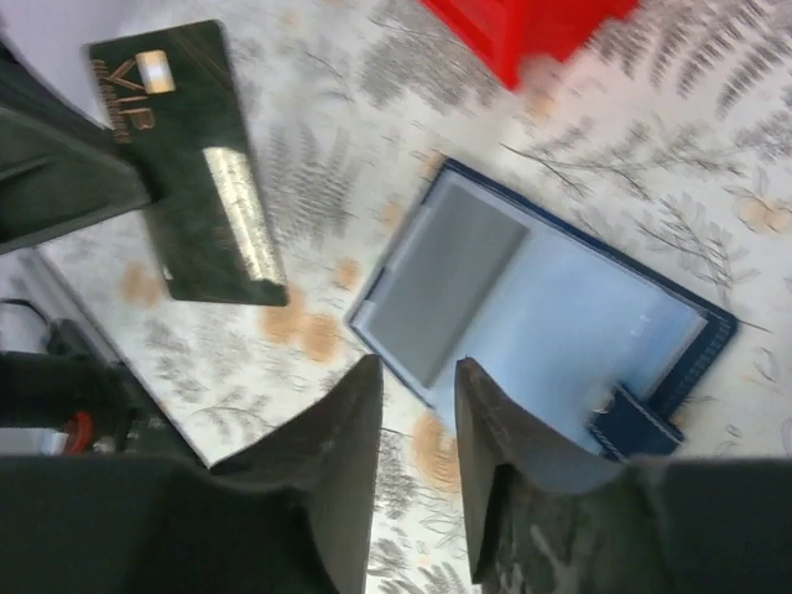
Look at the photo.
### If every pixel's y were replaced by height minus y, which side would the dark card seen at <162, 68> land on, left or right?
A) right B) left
B)

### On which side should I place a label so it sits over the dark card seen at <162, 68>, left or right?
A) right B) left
B)

